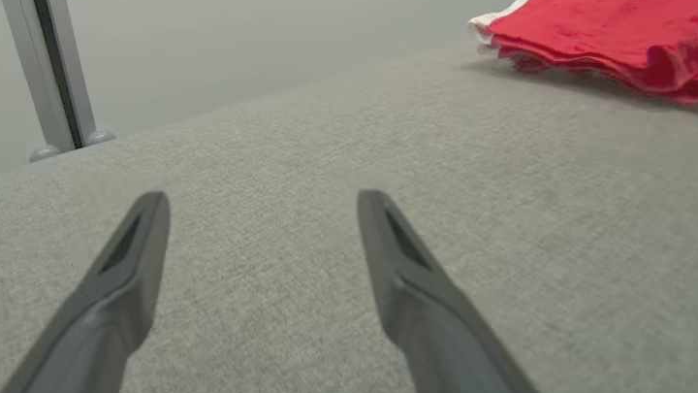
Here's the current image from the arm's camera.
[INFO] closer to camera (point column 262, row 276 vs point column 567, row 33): point column 262, row 276
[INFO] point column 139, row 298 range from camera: 76 mm
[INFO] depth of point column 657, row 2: 349 mm
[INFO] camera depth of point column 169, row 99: 620 mm
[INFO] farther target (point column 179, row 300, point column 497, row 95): point column 497, row 95
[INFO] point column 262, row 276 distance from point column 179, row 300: 32 mm
